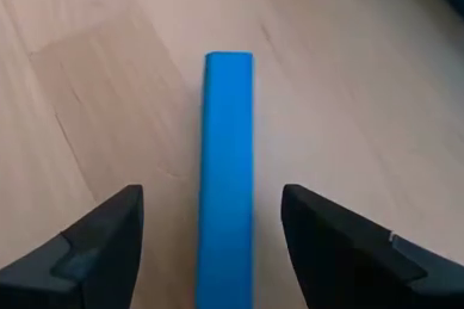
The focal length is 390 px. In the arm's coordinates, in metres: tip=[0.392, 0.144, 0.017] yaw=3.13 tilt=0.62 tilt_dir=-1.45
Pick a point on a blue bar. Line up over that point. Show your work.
Blue bar: at (227, 198)
Where the gripper would land: (219, 205)
Gap right in the picture ≈ 0.002 m
Gap up in the picture ≈ 0.001 m
Picture right, in the arm's axes = (cos(yaw), sin(yaw)) = (cos(3.13), sin(3.13)) = (-1.000, 0.012)
Picture up, in the arm's axes = (-sin(yaw), cos(yaw)) = (-0.012, -1.000)
Move = gap right * picture right + gap up * picture up = 0.002 * (-1.000, 0.012) + 0.001 * (-0.012, -1.000) = (-0.002, -0.001) m
New position = tip + move = (0.392, 0.144) + (-0.002, -0.001) = (0.390, 0.143) m
Distance to move = sqrt((-0.002)^2 + (-0.001)^2) = 0.002 m
Lined up before the move (within 0.02 m)? 0.002 < 0.02, so yes
